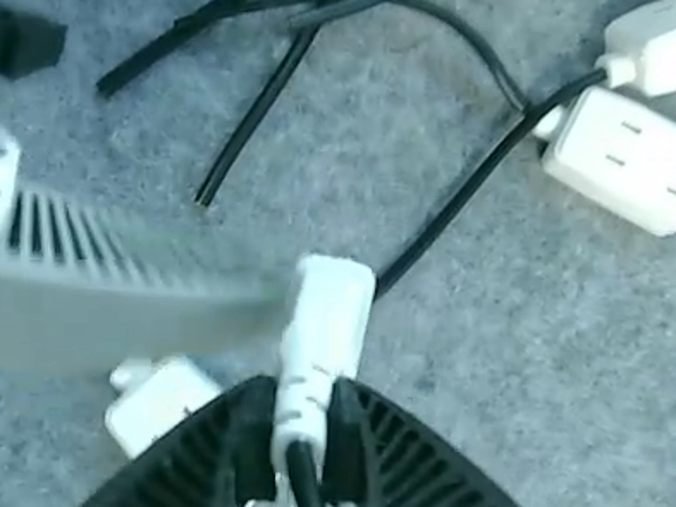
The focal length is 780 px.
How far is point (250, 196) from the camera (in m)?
0.263
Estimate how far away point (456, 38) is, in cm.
27.5
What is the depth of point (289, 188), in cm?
26.5
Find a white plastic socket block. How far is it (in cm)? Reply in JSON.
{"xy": [616, 152], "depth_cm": 25.6}
